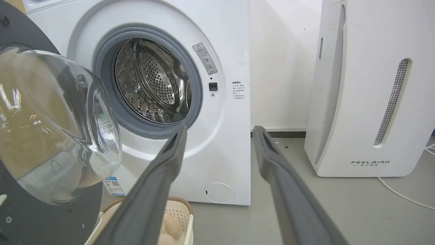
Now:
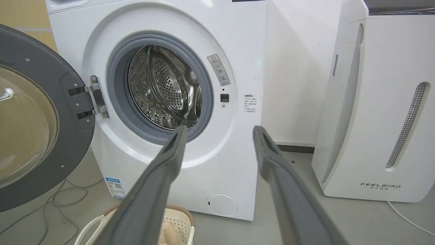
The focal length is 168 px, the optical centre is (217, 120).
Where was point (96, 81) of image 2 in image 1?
[82, 80]
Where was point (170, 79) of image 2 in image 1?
[159, 74]
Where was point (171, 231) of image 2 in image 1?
[171, 221]
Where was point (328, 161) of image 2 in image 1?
[319, 143]
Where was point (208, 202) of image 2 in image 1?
[206, 191]
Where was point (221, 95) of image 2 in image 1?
[210, 84]
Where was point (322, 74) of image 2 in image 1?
[309, 59]
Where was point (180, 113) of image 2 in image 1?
[172, 108]
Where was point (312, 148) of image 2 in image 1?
[304, 132]
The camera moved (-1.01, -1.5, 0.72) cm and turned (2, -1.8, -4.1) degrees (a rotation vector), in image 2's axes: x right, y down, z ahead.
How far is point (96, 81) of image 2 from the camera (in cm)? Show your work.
Same point in image 1: (82, 80)
Lens distortion: small
Without the rotation = (82, 80) rotated by (-2, 1.8, 4.1) degrees = (94, 78)
Parallax in y = 78 - 81 = -3 px, too small to triangulate
Depth by eye ≈ 51.7 cm
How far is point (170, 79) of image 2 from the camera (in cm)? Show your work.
Same point in image 1: (159, 74)
Lens distortion: small
Without the rotation = (159, 74) rotated by (-2, 1.8, 4.1) degrees = (168, 77)
Parallax in x = 168 - 170 = -2 px, too small to triangulate
Depth by eye ≈ 85.6 cm
